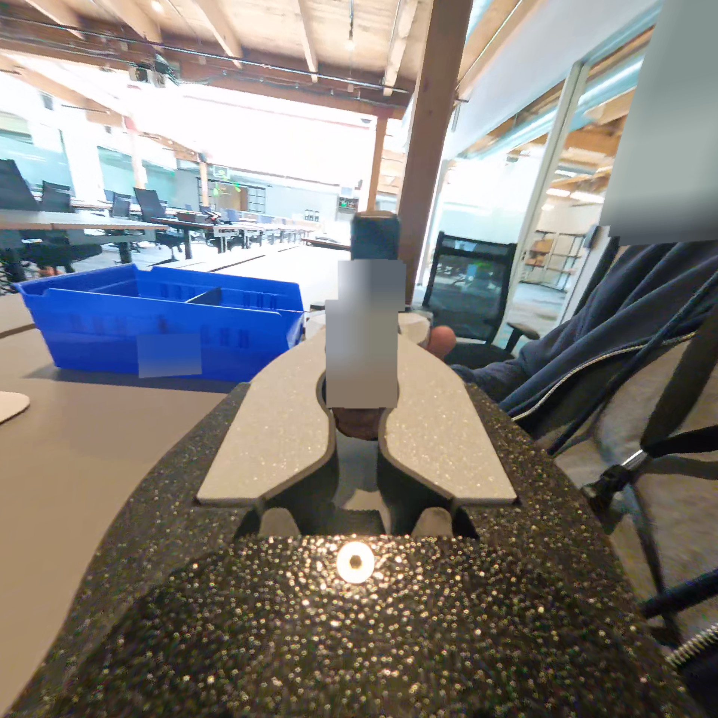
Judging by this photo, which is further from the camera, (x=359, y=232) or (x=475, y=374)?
(x=475, y=374)

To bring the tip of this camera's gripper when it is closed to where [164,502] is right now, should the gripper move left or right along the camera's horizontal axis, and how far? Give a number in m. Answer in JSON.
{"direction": "left", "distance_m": 0.039}

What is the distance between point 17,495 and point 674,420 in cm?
44.1

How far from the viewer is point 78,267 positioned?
295.8 cm

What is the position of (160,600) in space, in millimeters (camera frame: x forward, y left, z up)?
(45, 29, -36)

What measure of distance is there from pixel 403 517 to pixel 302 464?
200 millimetres

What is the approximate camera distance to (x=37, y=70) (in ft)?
15.670

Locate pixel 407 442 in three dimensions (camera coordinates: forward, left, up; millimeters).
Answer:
(75, -12, -21)

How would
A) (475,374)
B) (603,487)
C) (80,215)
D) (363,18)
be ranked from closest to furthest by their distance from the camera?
(603,487) < (475,374) < (80,215) < (363,18)

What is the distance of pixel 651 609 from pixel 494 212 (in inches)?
165.43

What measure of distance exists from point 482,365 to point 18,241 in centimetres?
251.3

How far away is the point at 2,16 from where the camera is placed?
13.219 ft

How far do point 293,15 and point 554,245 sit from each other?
177.39 inches

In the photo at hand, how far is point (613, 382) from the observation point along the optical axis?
9.09 inches

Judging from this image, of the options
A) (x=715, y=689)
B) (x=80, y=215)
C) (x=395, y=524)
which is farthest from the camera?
(x=80, y=215)

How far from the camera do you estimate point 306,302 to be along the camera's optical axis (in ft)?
2.766

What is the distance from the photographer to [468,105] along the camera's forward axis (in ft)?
14.769

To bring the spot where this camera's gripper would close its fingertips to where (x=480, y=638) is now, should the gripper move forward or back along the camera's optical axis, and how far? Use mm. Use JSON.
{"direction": "back", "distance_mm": 101}

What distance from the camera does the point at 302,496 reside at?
0.068 m

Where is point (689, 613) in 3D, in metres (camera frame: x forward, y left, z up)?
(0.144, -0.157, -0.121)

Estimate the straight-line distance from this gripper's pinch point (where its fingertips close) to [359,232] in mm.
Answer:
155

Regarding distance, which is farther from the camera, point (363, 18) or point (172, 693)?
point (363, 18)

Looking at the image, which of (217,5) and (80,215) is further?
(217,5)

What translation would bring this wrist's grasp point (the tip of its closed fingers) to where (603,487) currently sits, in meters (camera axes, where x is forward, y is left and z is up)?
(0.049, -0.156, -0.093)

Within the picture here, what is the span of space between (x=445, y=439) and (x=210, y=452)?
57mm

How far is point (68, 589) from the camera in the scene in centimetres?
16.7

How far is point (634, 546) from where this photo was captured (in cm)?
17.4
